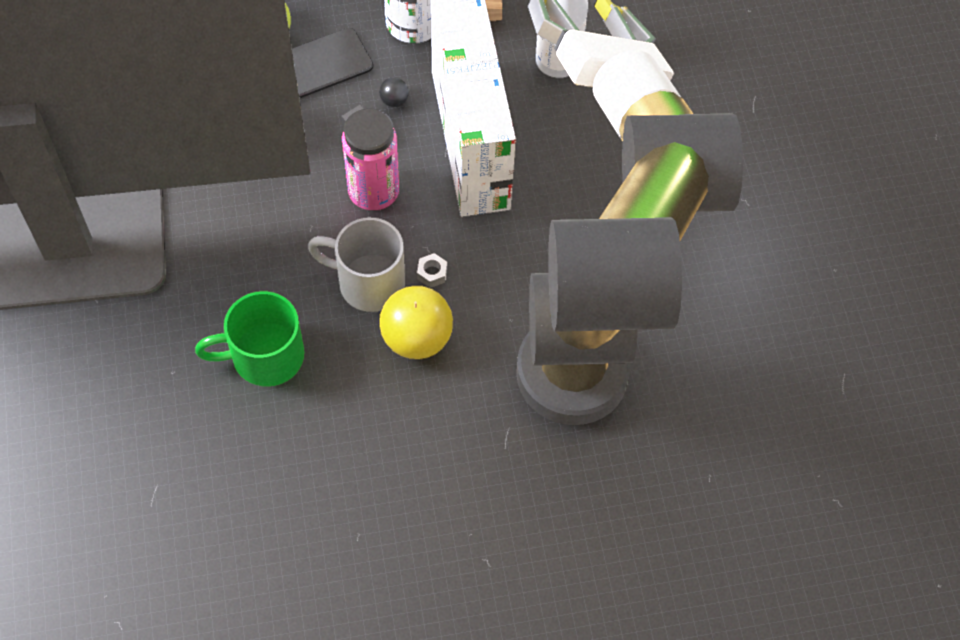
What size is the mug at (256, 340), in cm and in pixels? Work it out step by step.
True size ~ 10.0 cm
Edge pixels: (227, 314), (294, 374)
Apparent size = sqrt((294 - 227)**2 + (374 - 314)**2) = 90 px
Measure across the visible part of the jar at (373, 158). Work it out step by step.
True size ~ 5.9 cm
Edge pixels: (345, 160), (397, 158)
Apparent size = sqrt((397 - 345)**2 + (160 - 158)**2) = 52 px
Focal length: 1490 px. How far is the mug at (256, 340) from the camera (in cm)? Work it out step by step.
Depth = focal length * true size / apparent size = 1490 * 10.0 / 90 = 165.6 cm
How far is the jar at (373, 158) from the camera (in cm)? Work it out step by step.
Depth = focal length * true size / apparent size = 1490 * 5.9 / 52 = 169.1 cm
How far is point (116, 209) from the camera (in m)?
1.770
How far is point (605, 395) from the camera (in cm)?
164.4
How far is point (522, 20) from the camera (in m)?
1.921
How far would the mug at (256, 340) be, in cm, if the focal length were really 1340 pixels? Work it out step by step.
Depth = focal length * true size / apparent size = 1340 * 10.0 / 90 = 148.9 cm
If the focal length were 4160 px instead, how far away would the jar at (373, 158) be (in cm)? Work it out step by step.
Depth = focal length * true size / apparent size = 4160 * 5.9 / 52 = 472.0 cm
